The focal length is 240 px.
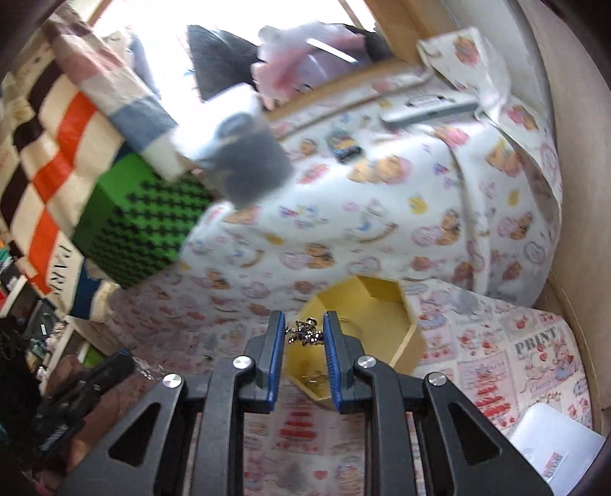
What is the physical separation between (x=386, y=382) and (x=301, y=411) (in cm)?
16.3

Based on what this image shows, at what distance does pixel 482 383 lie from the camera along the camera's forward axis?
13.2 centimetres

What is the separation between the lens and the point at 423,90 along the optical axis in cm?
18.7

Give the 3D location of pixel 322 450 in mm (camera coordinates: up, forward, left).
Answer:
(-165, 149, -16)

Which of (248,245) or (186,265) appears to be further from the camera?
(186,265)

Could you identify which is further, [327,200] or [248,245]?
[248,245]

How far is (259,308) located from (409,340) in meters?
0.21

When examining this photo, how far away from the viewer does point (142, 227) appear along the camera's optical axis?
20.3cm

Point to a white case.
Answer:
[557,442]

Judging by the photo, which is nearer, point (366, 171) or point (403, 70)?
point (366, 171)

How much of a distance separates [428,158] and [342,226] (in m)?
0.09

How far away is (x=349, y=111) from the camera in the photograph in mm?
222

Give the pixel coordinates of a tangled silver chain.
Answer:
(306, 332)

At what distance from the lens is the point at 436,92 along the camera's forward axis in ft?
0.57

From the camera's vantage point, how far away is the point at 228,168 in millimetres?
192

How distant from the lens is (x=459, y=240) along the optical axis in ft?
0.62

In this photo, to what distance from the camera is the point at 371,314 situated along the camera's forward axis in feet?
0.75

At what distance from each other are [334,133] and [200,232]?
18.3cm

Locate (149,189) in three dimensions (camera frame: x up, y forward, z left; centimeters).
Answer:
(7.8, 21.7, 17.7)
